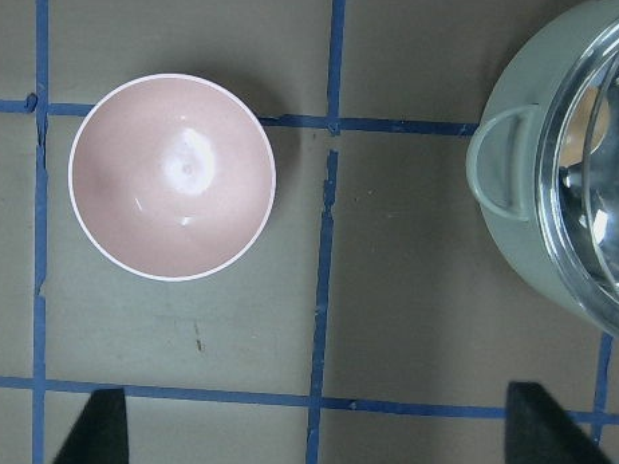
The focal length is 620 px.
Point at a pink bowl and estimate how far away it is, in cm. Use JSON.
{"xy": [172, 162], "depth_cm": 50.6}
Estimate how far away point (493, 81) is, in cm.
49.5
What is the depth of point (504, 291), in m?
0.514
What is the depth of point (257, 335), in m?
0.525
